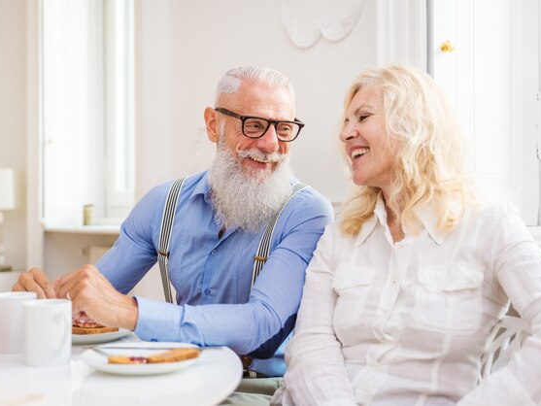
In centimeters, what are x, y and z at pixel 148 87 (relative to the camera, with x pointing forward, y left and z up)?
(355, 67, 63)

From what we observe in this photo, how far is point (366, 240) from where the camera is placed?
5.57 feet

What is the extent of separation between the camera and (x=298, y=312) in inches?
66.1

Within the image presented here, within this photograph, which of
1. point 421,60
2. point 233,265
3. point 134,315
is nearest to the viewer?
point 134,315

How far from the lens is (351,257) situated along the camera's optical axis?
1.67 meters

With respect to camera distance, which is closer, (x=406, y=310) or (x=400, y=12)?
(x=406, y=310)

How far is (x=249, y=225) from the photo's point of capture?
203 cm

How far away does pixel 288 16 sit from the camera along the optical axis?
9.40 feet

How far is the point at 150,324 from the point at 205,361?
0.84ft

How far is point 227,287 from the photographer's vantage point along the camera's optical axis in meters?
2.03

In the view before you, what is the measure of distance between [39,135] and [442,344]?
3513 mm

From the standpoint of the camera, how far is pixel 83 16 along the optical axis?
14.8ft

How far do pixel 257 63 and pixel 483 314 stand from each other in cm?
185

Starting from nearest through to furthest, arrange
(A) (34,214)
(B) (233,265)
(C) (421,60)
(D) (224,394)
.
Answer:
1. (D) (224,394)
2. (B) (233,265)
3. (C) (421,60)
4. (A) (34,214)

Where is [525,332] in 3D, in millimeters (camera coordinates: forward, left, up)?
(1500, -591, -300)

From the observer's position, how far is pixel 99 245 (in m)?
4.50

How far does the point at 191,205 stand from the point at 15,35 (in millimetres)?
3463

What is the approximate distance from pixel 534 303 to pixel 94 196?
3723 mm

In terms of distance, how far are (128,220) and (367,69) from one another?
976 mm

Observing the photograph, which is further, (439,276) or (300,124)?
(300,124)

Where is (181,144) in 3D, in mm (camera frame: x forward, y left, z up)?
(3435, 475, 312)

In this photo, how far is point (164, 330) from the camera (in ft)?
4.97

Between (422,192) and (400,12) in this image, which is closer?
(422,192)
